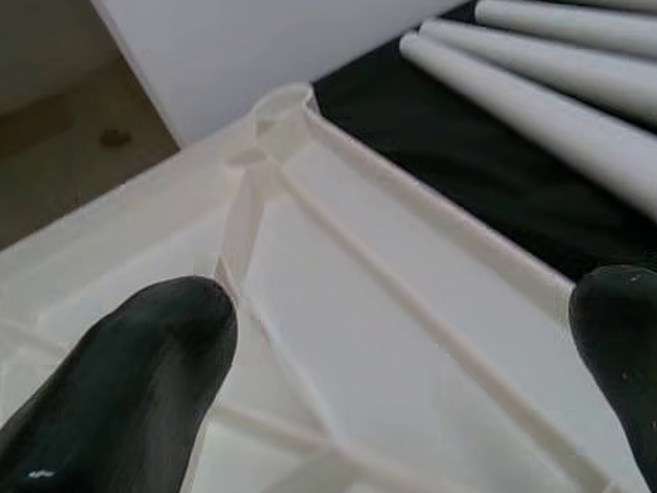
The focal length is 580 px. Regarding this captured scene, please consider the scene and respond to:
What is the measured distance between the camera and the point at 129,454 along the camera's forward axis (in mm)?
65

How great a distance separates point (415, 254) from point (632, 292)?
8.22 inches

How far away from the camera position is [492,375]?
0.229m

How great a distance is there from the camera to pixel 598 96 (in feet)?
1.152

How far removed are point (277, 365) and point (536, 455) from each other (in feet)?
0.421

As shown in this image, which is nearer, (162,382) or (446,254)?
(162,382)

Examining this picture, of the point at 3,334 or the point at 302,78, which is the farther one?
the point at 302,78

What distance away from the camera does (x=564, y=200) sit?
30.2 cm

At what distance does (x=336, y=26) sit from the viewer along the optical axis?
0.513 metres

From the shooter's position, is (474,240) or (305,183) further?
(305,183)

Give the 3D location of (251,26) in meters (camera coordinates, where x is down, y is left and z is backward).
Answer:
(-0.184, 0.063, -0.484)

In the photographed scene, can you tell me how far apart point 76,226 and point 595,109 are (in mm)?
352

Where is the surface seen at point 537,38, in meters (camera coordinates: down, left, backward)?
(-0.167, -0.168, -0.453)

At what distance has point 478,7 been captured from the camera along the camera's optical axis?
0.515 metres

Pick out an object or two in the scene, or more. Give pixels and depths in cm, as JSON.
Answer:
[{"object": "diagonal ribs", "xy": [422, 321], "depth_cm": 26.6}]

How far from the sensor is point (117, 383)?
6.6 cm

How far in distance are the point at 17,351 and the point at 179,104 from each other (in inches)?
9.24

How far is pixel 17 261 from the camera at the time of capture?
394 mm
